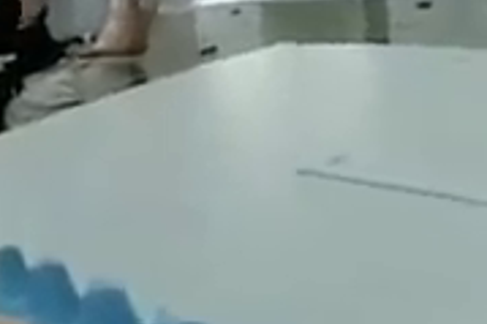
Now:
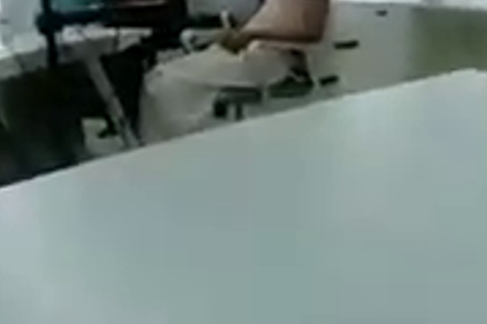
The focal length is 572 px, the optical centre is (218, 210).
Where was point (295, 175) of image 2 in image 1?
[132, 139]
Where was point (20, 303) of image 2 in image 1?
out of view
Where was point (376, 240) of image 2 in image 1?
[188, 166]
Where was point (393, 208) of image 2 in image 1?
[208, 146]
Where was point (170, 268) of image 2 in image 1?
[24, 206]
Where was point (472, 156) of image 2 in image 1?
[290, 105]
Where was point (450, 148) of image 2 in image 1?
[273, 103]
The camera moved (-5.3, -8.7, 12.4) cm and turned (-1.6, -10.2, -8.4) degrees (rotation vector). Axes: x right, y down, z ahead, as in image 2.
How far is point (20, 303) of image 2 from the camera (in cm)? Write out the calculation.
Same point in image 1: out of view, so can't triangulate
Estimated depth ≈ 40.1 cm
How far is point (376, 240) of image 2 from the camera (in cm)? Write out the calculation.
Same point in image 1: (188, 166)
Lens distortion: too large to triangulate
Estimated depth ≈ 48.2 cm
